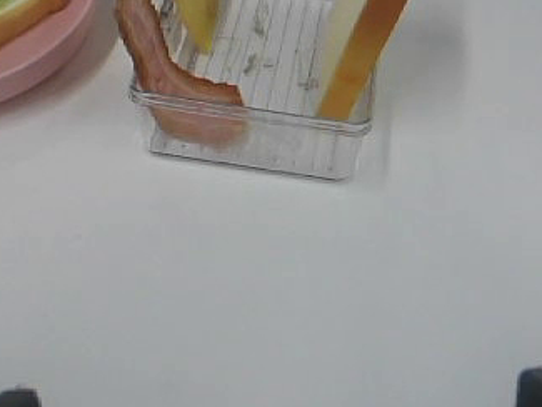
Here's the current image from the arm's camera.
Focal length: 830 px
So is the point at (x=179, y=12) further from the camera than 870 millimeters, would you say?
Nope.
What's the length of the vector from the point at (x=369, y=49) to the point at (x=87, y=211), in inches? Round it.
Somewhere around 7 inches.
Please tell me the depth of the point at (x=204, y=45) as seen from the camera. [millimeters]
Its depth is about 539 millimeters.
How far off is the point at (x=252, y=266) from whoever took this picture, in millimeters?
It's roughly 432 millimeters from the lens.
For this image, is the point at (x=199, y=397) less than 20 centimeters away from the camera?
Nope.
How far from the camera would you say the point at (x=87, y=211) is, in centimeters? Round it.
Approximately 45 centimeters.
